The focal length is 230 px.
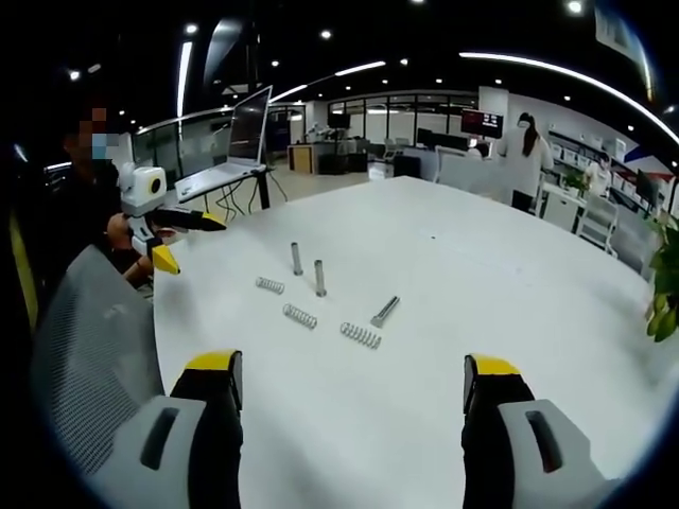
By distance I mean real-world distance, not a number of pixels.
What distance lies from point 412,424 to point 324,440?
3.39 inches

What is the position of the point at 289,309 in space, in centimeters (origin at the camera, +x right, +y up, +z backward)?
(-8.6, -7.1, -31.0)

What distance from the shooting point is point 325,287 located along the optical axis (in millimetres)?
356

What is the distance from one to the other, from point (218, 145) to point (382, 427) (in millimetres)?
6519

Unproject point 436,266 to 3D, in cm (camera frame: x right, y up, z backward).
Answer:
(16.6, -1.4, -40.4)

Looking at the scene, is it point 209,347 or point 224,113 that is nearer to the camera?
point 209,347

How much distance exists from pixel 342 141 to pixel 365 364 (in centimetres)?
557.9

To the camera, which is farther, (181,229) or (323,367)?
(181,229)

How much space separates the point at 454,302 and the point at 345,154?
542.1cm

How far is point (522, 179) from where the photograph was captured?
1620 mm

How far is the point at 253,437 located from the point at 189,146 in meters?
6.63

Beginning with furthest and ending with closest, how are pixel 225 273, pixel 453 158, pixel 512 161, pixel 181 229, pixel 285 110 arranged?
1. pixel 285 110
2. pixel 512 161
3. pixel 453 158
4. pixel 225 273
5. pixel 181 229

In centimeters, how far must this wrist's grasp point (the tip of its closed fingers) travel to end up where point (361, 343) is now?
14.6

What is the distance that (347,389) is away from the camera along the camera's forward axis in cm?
20.9

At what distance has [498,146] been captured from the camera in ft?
5.97

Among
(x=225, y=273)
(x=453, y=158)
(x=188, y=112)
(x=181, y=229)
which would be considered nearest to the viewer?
(x=181, y=229)

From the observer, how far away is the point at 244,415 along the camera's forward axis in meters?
0.17

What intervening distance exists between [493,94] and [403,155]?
9.872 feet

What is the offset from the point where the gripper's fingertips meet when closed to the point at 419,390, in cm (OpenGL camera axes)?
(7.2, -7.9, -7.8)

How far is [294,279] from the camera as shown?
0.38 meters

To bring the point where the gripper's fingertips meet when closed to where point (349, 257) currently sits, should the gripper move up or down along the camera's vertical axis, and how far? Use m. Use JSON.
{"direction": "up", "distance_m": 0.066}

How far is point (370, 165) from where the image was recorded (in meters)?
5.67

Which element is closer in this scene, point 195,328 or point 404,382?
point 404,382

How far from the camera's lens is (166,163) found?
405.7 cm

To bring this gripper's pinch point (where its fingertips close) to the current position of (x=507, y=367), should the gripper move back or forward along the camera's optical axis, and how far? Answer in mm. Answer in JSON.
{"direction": "back", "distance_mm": 50}

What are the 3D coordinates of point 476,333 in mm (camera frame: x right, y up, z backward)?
(177, -103, -264)

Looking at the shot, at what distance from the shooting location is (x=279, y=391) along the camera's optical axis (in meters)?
0.20
